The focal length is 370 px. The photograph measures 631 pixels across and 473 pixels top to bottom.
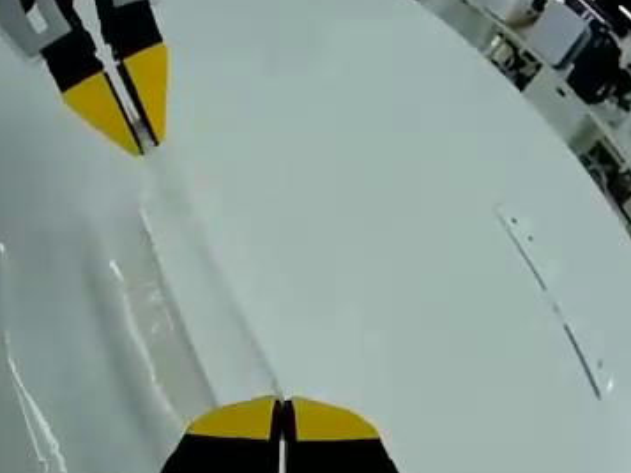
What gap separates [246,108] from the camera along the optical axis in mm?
362

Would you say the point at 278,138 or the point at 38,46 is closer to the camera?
the point at 38,46

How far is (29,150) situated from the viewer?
0.758 ft

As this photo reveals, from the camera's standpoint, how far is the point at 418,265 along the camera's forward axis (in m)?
0.332

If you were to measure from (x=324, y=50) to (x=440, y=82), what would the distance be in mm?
256

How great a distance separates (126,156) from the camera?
0.270 m

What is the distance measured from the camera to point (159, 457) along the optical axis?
16.8 centimetres

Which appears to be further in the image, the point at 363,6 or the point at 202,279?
the point at 363,6

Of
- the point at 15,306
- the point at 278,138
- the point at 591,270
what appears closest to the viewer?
the point at 15,306

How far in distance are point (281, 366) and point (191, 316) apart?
0.066m

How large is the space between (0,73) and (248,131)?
0.281m

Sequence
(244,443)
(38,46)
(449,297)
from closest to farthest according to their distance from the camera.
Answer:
(244,443) → (38,46) → (449,297)

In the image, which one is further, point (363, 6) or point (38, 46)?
point (363, 6)

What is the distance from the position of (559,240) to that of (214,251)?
50.7 cm

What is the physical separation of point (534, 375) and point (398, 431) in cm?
18.4

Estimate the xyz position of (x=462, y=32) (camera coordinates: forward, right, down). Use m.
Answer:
(2.303, 1.117, -1.470)

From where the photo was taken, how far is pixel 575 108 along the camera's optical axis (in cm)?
164.9

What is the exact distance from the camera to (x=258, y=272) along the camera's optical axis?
26.3 centimetres

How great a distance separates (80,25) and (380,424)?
28.8 cm

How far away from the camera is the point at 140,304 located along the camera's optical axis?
214 millimetres

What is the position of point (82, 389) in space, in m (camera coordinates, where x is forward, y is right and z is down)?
(0.170, -0.130, 0.090)

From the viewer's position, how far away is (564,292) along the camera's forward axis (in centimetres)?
42.2

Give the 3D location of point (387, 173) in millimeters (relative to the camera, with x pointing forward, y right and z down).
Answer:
(391, 78, -66)
